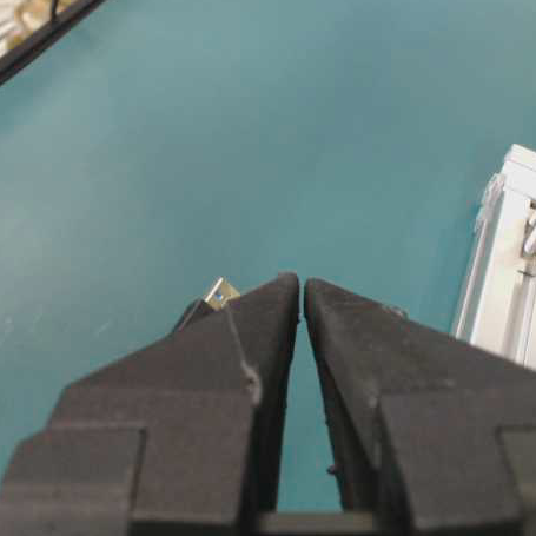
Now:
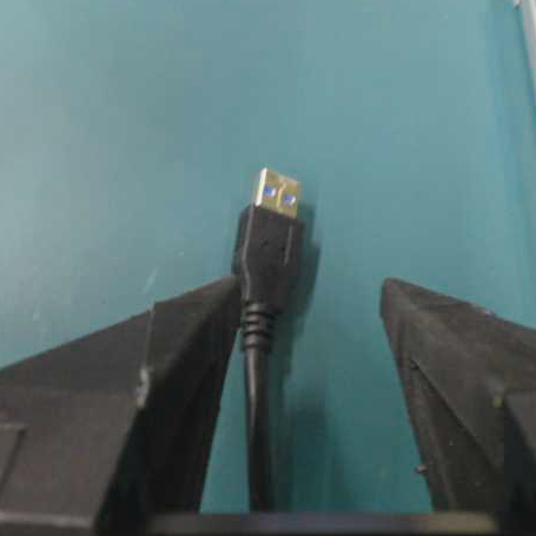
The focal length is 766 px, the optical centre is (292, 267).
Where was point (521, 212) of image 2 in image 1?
hidden
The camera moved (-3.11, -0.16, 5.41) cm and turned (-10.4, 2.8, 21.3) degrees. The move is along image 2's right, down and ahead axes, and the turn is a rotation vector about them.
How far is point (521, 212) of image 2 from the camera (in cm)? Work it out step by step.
In image 1: hidden, so can't triangulate
Estimated depth ~ 19.8 cm
